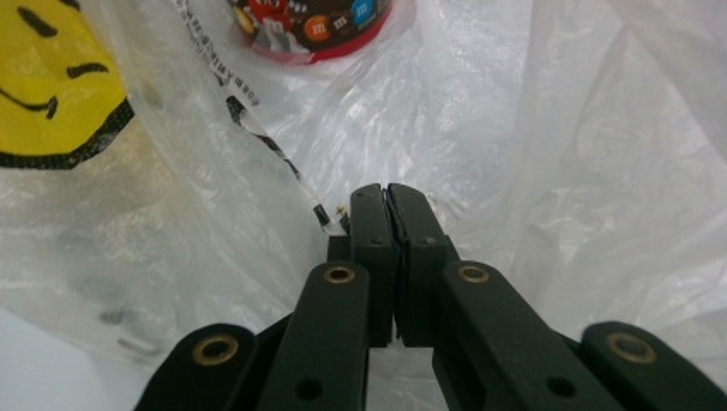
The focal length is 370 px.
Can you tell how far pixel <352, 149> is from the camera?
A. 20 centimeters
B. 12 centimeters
B
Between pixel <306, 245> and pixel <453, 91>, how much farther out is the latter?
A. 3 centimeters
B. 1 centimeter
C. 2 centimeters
A
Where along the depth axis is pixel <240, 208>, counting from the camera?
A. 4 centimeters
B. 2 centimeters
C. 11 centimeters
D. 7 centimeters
C
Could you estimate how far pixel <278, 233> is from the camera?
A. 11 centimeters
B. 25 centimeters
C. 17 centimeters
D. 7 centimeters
A
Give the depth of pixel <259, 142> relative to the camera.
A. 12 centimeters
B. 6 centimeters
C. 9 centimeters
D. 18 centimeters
A
